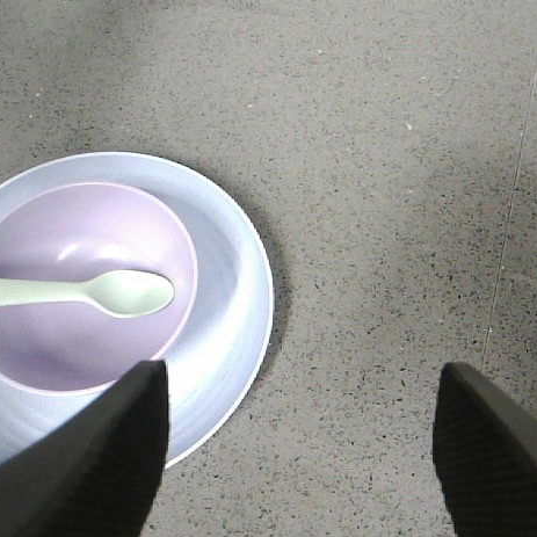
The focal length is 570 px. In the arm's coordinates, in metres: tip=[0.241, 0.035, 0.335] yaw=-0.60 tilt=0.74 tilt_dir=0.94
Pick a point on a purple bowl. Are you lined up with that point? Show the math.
Purple bowl: at (79, 231)
Going straight down, the gripper lands at: (281, 455)
Error right in the picture ~ -0.144 m
Error up in the picture ~ 0.144 m
Picture right, in the arm's axes = (cos(yaw), sin(yaw)) = (cos(-0.60), sin(-0.60)) = (0.825, -0.565)
Picture up, in the arm's axes = (-sin(yaw), cos(yaw)) = (0.565, 0.825)
Move = error right * picture right + error up * picture up = -0.144 * (0.825, -0.565) + 0.144 * (0.565, 0.825) = (-0.037, 0.200) m
Target = tip + move = (0.241, 0.035) + (-0.037, 0.200) = (0.204, 0.235) m
Length of the move = sqrt((-0.037)**2 + 0.200**2) = 0.203 m
Lined up (within 0.02 m)? 0.203 >= 0.02, so no
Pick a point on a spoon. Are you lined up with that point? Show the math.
Spoon: at (117, 292)
Going straight down, the gripper lands at: (281, 455)
Error right in the picture ~ -0.112 m
Error up in the picture ~ 0.100 m
Picture right, in the arm's axes = (cos(yaw), sin(yaw)) = (cos(-0.60), sin(-0.60)) = (0.825, -0.565)
Picture up, in the arm's axes = (-sin(yaw), cos(yaw)) = (0.565, 0.825)
Move = error right * picture right + error up * picture up = -0.112 * (0.825, -0.565) + 0.100 * (0.565, 0.825) = (-0.036, 0.146) m
Target = tip + move = (0.241, 0.035) + (-0.036, 0.146) = (0.205, 0.181) m
Length of the move = sqrt((-0.036)**2 + 0.146**2) = 0.150 m
Lined up (within 0.02 m)? 0.150 >= 0.02, so no
